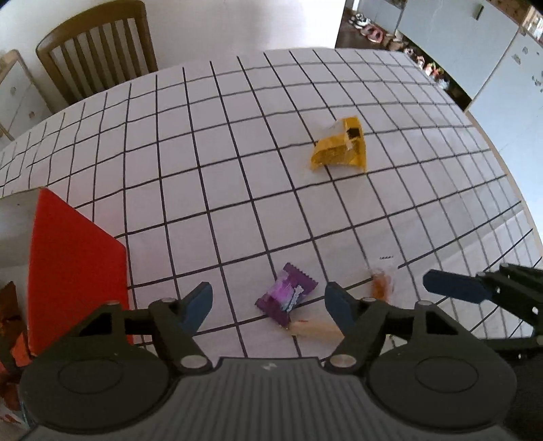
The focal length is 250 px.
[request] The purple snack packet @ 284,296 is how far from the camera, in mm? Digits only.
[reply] 172
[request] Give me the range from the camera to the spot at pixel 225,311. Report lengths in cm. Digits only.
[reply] 17.6
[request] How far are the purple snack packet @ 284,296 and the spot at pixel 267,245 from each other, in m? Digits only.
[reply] 0.043
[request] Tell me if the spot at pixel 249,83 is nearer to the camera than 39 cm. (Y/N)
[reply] Y.
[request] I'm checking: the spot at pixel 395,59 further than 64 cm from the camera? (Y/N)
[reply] N.
